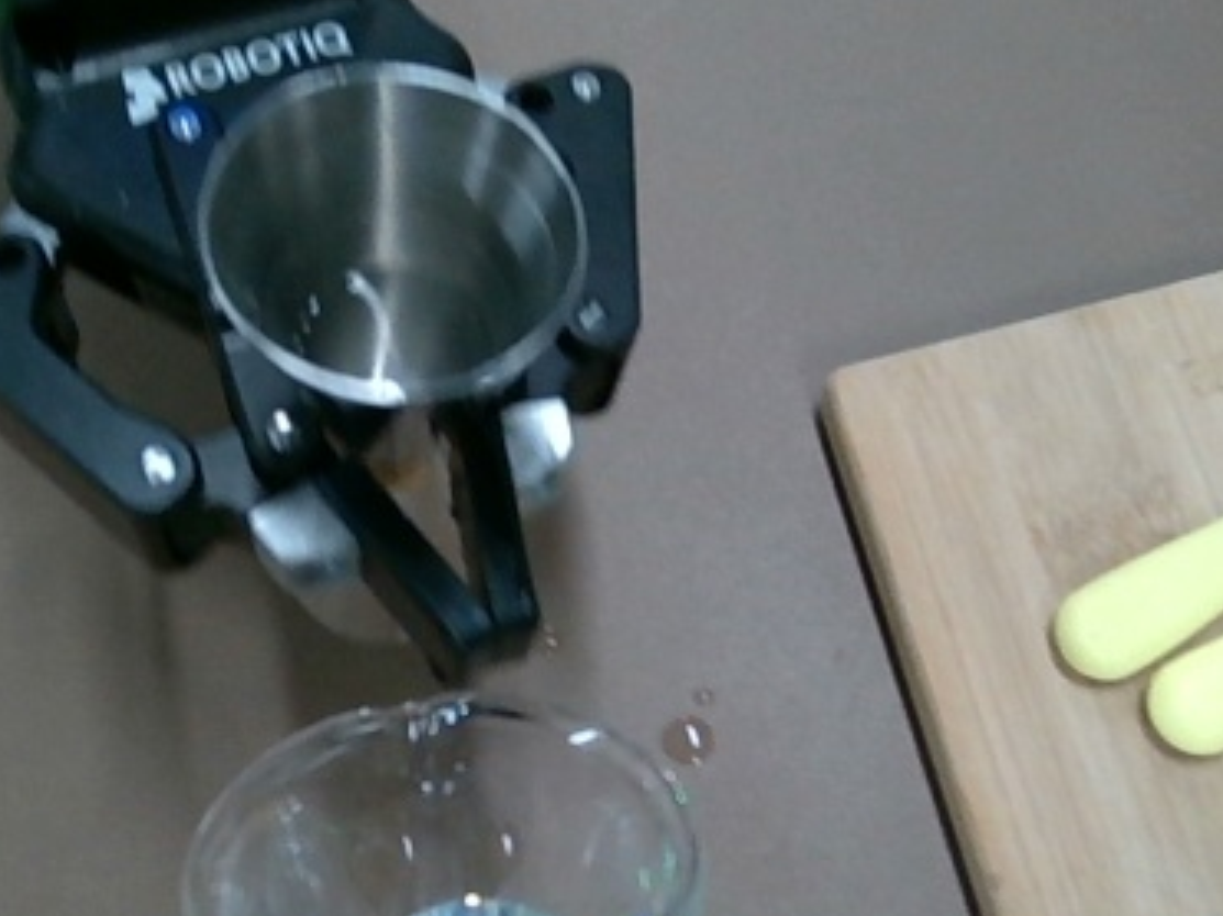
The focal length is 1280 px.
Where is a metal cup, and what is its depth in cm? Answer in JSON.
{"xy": [393, 222], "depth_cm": 18.5}
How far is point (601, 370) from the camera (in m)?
0.198
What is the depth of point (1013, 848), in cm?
28.0
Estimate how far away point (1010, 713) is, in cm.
28.8
